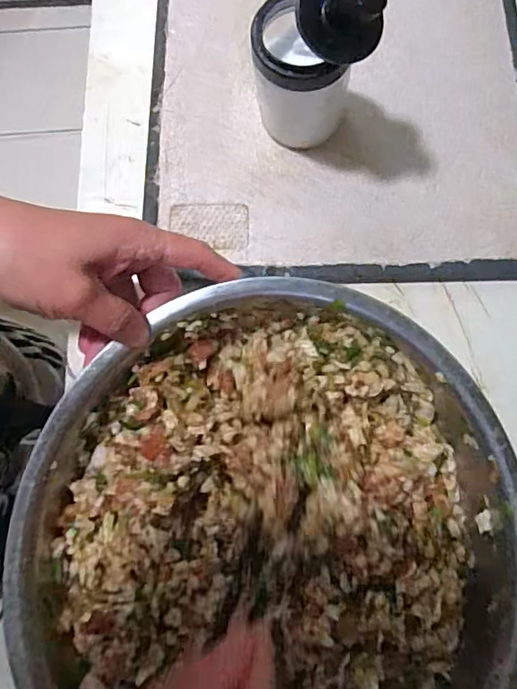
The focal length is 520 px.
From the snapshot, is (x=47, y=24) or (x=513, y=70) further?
(x=47, y=24)

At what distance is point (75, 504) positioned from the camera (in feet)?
1.082

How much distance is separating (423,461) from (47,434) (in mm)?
210

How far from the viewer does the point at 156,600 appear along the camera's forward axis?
32.7cm

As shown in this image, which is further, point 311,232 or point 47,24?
point 47,24

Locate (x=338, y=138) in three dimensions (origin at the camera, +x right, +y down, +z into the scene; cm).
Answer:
(6.1, -16.2, 36.9)

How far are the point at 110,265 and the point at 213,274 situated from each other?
0.191ft

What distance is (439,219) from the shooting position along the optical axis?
0.364 metres

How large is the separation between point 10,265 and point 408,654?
282 mm

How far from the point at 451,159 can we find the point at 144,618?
341 millimetres

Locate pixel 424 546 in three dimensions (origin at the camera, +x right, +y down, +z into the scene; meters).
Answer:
(0.095, 0.103, 0.331)

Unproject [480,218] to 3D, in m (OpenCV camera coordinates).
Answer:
(0.163, -0.097, 0.361)

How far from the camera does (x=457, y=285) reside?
1.232 feet

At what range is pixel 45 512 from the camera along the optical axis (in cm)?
33.3

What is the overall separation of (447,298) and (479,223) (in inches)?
2.35

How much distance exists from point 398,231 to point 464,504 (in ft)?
0.579

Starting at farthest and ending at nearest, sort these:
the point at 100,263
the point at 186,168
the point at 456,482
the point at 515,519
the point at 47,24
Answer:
the point at 47,24
the point at 186,168
the point at 456,482
the point at 515,519
the point at 100,263

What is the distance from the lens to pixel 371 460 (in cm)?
33.6

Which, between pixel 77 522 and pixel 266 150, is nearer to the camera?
pixel 77 522

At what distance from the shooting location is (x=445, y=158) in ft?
1.188

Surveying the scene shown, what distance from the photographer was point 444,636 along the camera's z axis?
0.319 metres

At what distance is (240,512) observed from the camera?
1.072 feet

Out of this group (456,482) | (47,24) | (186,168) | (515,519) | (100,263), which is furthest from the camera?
(47,24)
